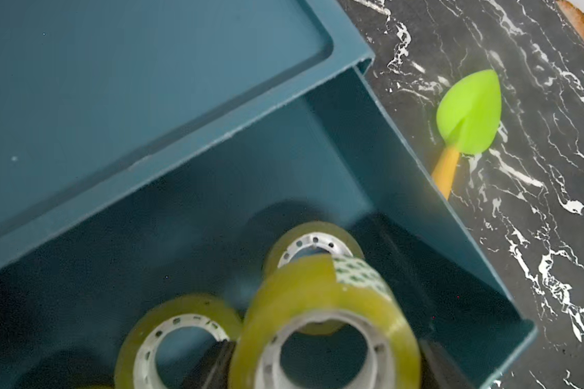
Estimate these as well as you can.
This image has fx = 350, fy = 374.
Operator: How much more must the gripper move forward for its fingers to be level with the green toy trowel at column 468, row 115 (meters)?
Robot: About 0.309 meters.
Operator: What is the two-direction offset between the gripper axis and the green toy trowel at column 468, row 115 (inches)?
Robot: Shift 6.2 inches right and 1.6 inches down.
